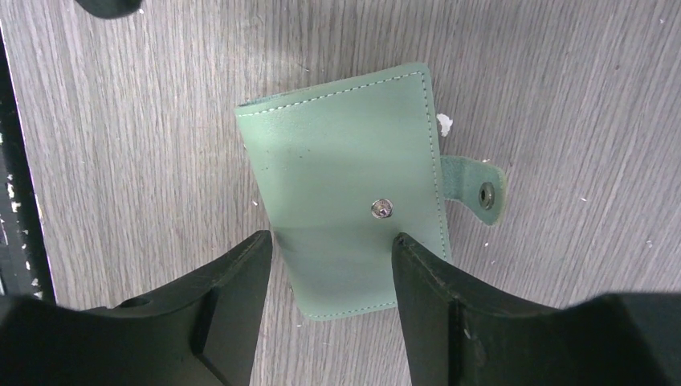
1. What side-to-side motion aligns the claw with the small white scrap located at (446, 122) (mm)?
Right 53 millimeters.
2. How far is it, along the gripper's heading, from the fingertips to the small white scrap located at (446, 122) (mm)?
44 millimeters.
